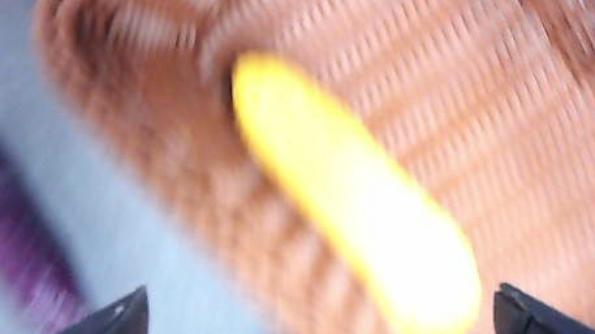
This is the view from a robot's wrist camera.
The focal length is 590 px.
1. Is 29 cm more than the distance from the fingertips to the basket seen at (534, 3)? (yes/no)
Yes
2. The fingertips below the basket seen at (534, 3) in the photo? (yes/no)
Yes
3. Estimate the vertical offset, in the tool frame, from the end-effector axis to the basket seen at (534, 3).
Up 5.5 cm
